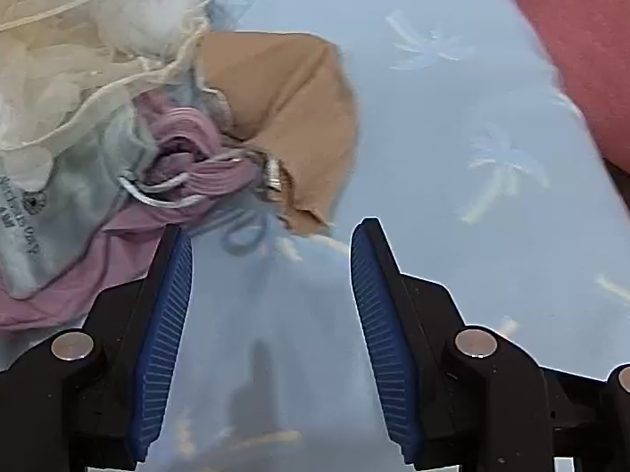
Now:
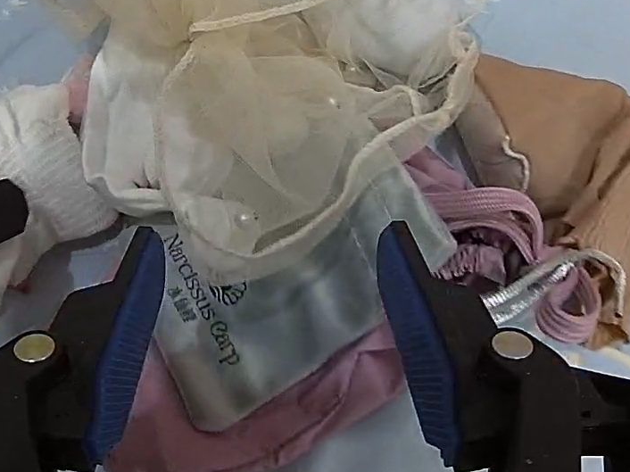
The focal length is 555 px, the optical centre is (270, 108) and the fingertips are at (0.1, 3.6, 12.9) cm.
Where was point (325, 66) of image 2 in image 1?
[89, 50]
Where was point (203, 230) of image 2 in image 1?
[11, 166]
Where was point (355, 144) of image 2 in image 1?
[88, 93]
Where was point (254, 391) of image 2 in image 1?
[48, 269]
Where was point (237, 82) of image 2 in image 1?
[15, 61]
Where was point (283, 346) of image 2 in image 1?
[63, 236]
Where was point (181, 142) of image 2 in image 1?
[1, 110]
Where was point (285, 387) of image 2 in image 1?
[65, 264]
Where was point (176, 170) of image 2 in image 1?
out of view
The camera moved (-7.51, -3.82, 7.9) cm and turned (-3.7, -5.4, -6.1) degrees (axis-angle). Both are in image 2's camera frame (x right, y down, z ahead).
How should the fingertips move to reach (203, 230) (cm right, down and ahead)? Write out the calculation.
Match in image 1: (11, 166)
Lens distortion: too large to triangulate
Depth by eye ≈ 13.4 cm
Right of the camera = (x − centre x) × depth / focal length = (203 − 270) × 13.4 / 555 = -1.6 cm
Down from the camera = (y − centre y) × depth / focal length = (230 − 108) × 13.4 / 555 = 2.9 cm
Offset = (right, down, depth) − fingertips = (-1.6, 2.9, 13.4) − (0.1, 3.6, 12.9) = (-1.7, -0.7, 0.5) cm
Between the fingers? maybe
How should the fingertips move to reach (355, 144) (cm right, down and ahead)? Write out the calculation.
Match in image 1: (88, 93)
Lens distortion: small
Without the rotation = (88, 93) rotated by (3.7, 5.4, 6.1) degrees = (148, 42)
Shift in x = 148 − 355 = -207 px
Pixels from centre = 148 − 270 = -122 px
Depth = (focal length × move right − pixels from centre × move ahead) / shift = (555 × (-7.51) − (-122) × 7.9) / (-207) = (-4168.05 − (-963.8)) / (-207) = -3204.25 / (-207) = 15.5 cm
Right of the camera = (x − centre x) × depth / focal length = (355 − 270) × 15.5 / 555 = 2.4 cm
Down from the camera = (y − centre y) × depth / focal length = (144 − 108) × 15.5 / 555 = 1.0 cm
Offset = (right, down, depth) − fingertips = (2.4, 1.0, 15.5) − (0.1, 3.6, 12.9) = (2.3, -2.6, 2.6) cm
Between the fingers? no
